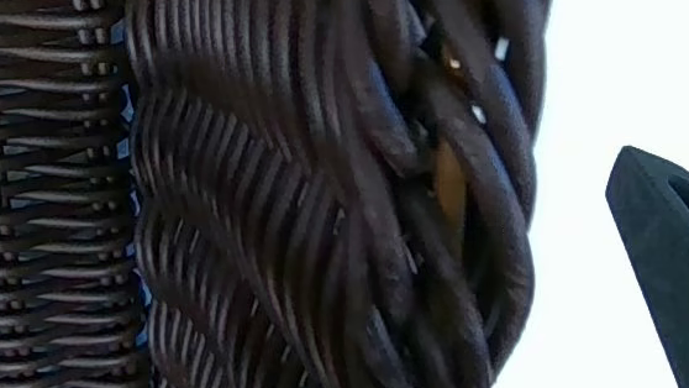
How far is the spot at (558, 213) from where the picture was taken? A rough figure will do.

22 cm

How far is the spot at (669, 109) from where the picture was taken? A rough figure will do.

21 cm

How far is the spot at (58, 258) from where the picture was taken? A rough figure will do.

15 cm

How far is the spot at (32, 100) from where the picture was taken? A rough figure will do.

14 cm

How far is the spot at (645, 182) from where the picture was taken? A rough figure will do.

12 cm

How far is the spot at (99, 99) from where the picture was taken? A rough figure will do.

14 cm

